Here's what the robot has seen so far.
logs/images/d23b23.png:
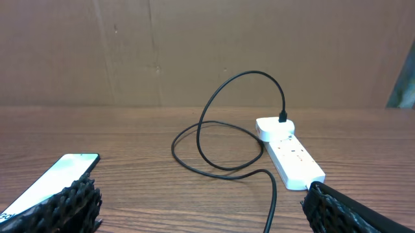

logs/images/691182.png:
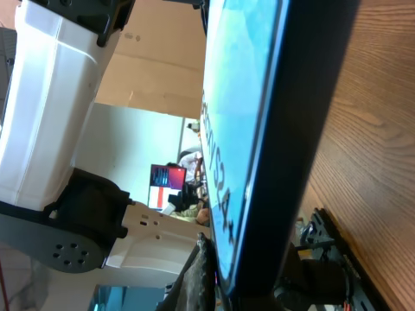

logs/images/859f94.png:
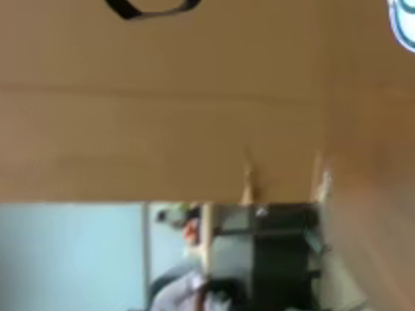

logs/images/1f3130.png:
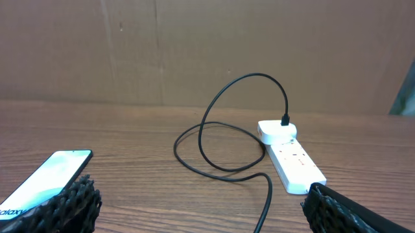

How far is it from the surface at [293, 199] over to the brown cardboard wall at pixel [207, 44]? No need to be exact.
414 mm
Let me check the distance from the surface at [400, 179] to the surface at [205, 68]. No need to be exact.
470 mm
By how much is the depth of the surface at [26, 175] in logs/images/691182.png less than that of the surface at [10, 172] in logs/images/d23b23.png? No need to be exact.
123 mm
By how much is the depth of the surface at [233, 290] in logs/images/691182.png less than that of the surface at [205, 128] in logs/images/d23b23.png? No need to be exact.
452 mm
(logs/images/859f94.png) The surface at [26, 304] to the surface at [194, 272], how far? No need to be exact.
875 mm
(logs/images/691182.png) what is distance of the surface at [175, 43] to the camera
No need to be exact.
795 mm
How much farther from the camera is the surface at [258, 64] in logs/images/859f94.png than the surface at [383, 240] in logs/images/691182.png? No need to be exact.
510 mm
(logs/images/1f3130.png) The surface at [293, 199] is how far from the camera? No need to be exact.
318 mm
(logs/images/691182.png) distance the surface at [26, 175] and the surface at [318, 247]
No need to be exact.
439 mm
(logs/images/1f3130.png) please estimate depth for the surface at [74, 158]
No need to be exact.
393 mm
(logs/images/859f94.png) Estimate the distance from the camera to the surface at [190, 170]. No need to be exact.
909 mm
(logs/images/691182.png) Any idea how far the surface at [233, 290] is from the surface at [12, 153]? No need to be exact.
258 mm
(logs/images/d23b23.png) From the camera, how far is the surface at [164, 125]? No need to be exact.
530 mm
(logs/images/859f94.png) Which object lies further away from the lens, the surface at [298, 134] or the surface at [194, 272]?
The surface at [194, 272]
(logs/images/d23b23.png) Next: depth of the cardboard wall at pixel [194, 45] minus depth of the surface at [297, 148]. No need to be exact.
171 mm
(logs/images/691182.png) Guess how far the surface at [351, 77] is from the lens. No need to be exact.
500 mm
